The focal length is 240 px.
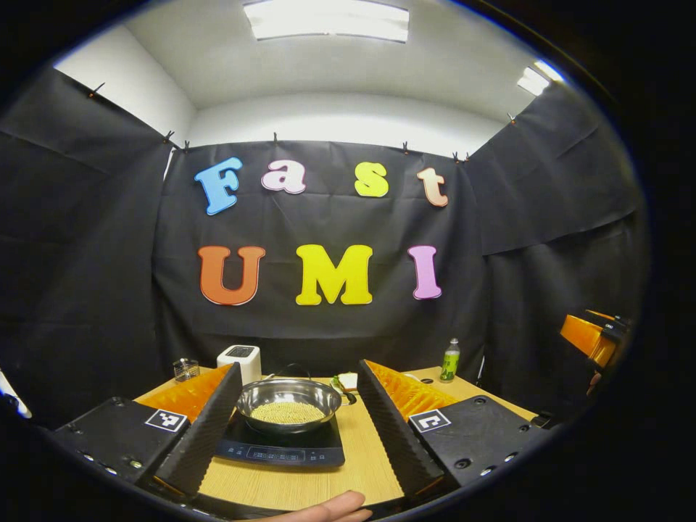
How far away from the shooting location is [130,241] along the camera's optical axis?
651 mm

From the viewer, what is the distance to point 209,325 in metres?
0.84

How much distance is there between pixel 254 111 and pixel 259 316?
199.3 centimetres

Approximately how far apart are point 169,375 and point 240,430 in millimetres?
744

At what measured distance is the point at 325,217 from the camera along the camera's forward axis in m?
1.05

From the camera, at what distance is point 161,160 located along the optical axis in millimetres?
807

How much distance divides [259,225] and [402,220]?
0.68 m

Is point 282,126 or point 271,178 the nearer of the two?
point 271,178

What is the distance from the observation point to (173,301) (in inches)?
31.94

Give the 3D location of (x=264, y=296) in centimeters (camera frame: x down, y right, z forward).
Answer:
(17.6, -35.4, 93.1)

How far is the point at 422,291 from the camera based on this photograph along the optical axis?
41.43 inches

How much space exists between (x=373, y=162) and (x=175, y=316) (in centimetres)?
133.9

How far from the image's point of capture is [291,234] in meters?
1.00

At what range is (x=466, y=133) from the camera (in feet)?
5.31

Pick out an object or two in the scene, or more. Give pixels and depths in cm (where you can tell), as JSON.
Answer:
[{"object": "white box-shaped appliance", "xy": [240, 359]}, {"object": "round stainless-steel pot", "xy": [286, 402], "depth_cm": 50.4}, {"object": "thin dark bail handle", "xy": [293, 369], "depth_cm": 88.4}, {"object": "green bottle", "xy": [449, 359], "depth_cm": 70.4}, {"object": "small glass jar", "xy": [186, 369]}, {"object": "flat black induction cooktop", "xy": [282, 446]}]

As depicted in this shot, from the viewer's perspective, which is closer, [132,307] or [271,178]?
[132,307]

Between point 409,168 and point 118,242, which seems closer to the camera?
point 118,242

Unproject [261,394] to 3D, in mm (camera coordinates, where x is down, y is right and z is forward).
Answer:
(400, -209, 484)
